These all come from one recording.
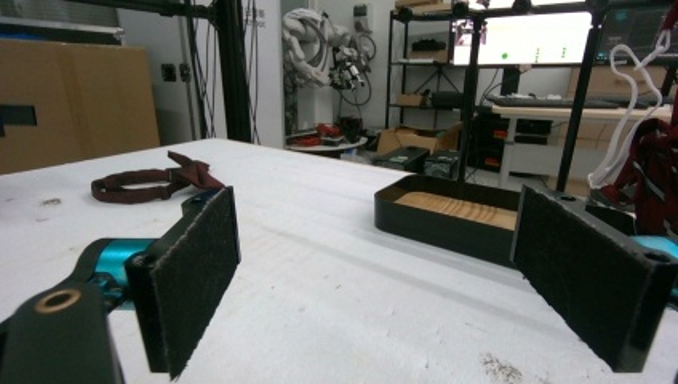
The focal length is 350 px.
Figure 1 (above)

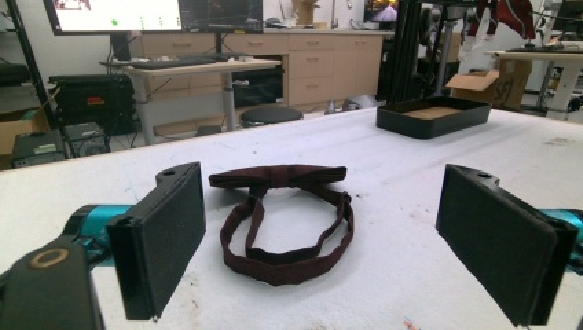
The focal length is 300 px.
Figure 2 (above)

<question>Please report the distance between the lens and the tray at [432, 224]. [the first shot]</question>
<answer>Its depth is about 0.9 feet.</answer>
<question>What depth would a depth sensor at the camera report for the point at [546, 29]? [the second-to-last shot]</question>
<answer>About 4.8 feet from the camera.</answer>
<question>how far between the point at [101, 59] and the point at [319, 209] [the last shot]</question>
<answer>Close to 9.8 feet.</answer>
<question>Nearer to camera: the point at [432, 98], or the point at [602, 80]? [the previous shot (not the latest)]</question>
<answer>Pretty sure it's the point at [602, 80].</answer>
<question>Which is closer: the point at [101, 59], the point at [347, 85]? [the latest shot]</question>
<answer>It looks like the point at [101, 59] is nearer.</answer>
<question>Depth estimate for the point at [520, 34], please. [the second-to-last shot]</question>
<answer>Roughly 4.9 feet from the viewpoint.</answer>
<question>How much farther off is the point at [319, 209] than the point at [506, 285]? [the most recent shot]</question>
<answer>The gap is 0.6 feet.</answer>
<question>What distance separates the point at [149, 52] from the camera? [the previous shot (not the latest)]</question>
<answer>The point at [149, 52] sits about 6.9 feet away.</answer>
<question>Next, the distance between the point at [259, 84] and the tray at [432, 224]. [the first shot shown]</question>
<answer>Around 7.4 feet, point to point.</answer>
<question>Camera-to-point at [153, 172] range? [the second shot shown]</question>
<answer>The point at [153, 172] sits about 1.1 feet away.</answer>
